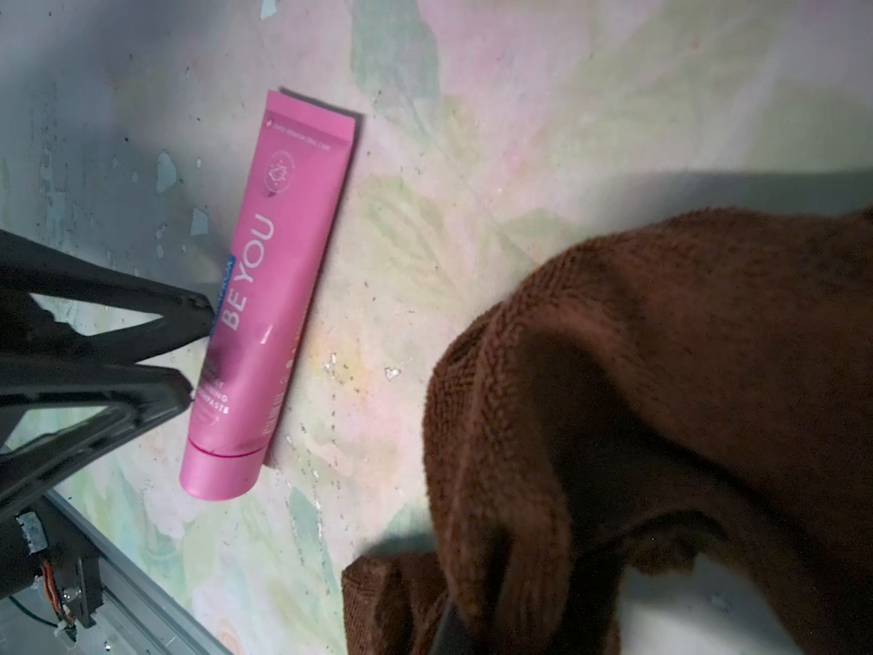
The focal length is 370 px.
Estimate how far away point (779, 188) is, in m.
0.080
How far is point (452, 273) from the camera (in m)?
0.118
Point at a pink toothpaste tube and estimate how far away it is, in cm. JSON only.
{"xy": [303, 151], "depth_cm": 12.5}
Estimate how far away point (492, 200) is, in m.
0.109
